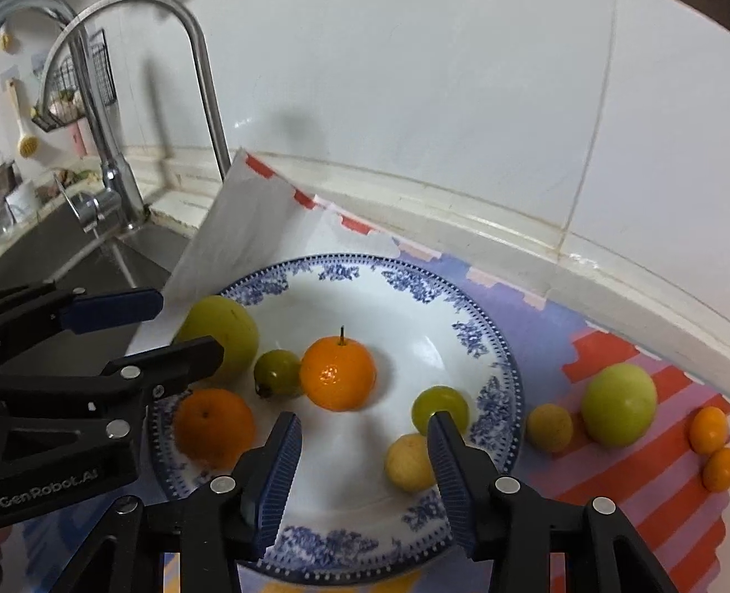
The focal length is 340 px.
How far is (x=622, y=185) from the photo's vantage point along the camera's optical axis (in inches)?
6.32

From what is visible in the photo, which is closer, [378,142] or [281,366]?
[281,366]

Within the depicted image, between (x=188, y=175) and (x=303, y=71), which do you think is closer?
(x=303, y=71)

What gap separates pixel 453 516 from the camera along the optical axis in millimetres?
77

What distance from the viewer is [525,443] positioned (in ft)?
0.524

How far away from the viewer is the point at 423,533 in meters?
0.122

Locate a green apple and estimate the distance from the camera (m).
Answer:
(619, 401), 0.138 m

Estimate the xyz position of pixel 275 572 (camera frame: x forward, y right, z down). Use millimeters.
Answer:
(107, -39, 116)

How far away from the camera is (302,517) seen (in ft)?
0.436

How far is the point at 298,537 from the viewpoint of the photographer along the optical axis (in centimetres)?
12.3

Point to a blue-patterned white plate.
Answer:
[492,346]

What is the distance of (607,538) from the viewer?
0.153ft

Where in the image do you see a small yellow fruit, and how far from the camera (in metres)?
(407, 465), 0.137 metres

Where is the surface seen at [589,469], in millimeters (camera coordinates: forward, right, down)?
(144, 128, 94)

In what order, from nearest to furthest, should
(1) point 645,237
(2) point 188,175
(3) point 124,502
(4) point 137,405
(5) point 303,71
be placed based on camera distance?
(3) point 124,502 → (4) point 137,405 → (1) point 645,237 → (5) point 303,71 → (2) point 188,175

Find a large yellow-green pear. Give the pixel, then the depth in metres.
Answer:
(226, 328), 0.173 metres

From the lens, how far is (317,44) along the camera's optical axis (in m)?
0.212

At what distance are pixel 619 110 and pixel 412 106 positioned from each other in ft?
0.455

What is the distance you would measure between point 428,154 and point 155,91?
1.308 ft

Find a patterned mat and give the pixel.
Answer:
(637, 501)

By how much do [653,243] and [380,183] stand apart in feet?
0.695

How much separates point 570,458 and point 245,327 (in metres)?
0.199
